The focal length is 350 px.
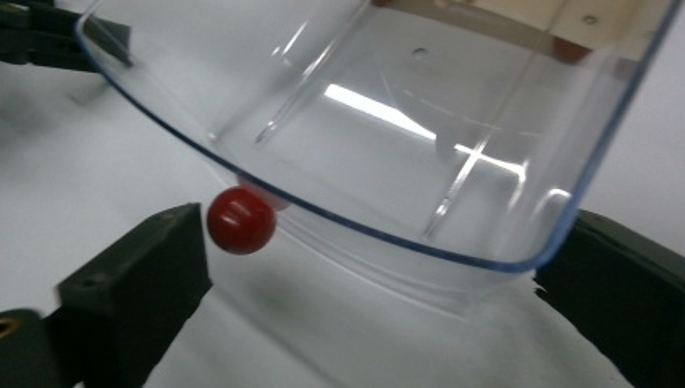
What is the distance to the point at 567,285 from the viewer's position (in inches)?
2.99

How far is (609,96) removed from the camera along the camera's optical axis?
137mm

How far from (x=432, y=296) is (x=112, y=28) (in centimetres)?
18.1

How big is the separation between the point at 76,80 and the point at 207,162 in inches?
4.08

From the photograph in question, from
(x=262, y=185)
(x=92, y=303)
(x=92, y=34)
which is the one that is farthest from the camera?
(x=92, y=34)

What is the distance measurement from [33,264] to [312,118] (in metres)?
0.121

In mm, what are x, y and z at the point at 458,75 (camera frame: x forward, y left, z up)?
(153, -51, 52)

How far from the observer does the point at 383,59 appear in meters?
0.164

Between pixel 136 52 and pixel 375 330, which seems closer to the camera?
pixel 375 330

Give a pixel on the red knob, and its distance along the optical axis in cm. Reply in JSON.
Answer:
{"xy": [241, 220], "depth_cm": 9.0}

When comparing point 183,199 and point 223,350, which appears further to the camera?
point 183,199

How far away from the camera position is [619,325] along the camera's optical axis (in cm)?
6.6

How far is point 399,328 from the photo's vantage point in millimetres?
105

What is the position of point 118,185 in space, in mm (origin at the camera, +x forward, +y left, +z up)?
(145, 93, 4)

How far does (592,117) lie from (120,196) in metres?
0.189

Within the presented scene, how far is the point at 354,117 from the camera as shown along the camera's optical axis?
0.486 ft

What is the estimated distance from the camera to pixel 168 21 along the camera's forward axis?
0.653 ft

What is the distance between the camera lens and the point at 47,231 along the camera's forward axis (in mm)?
138
